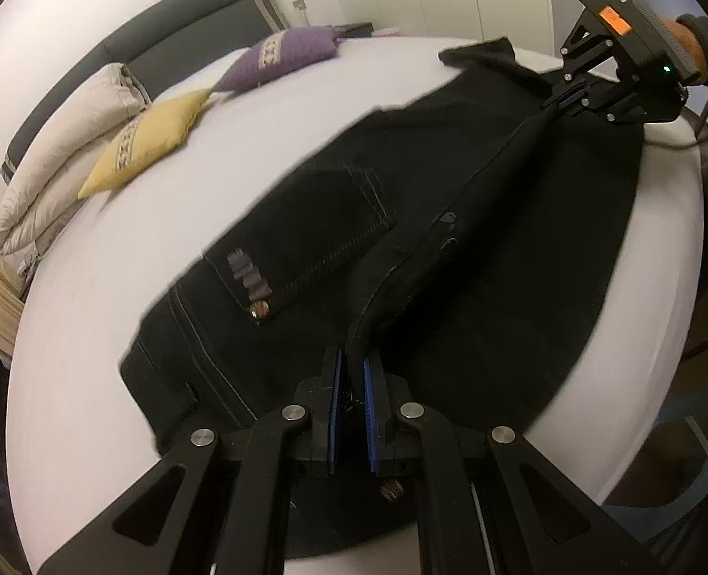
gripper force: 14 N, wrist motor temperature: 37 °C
How far does the camera sit from the purple cushion at (284, 55)? approximately 0.773 meters
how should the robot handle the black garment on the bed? grip it gently by an edge and move it slowly so the fabric doesn't snag or bunch up.
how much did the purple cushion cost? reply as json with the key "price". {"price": "can't tell from the photo"}
depth from camera for the spot at pixel (233, 149) approximately 0.534 meters
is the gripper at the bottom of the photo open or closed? it's nearly closed, with its fingers pinching some of the black fabric.
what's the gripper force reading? 14 N
